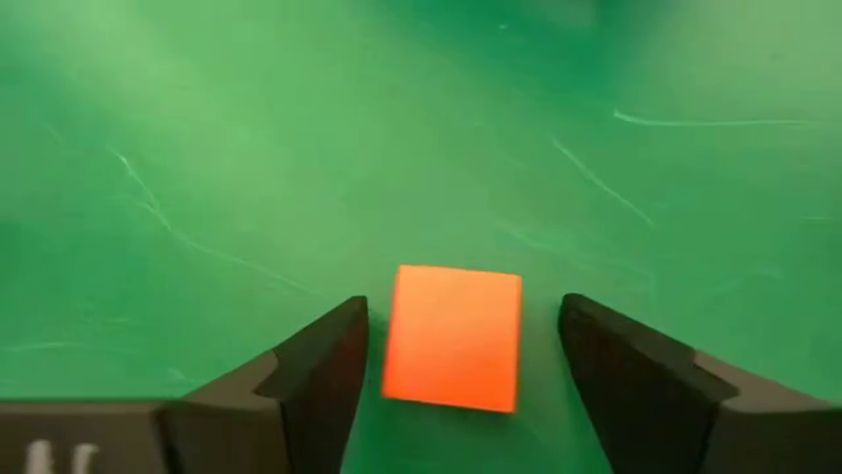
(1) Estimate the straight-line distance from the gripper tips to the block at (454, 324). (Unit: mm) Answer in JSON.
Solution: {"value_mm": 19}
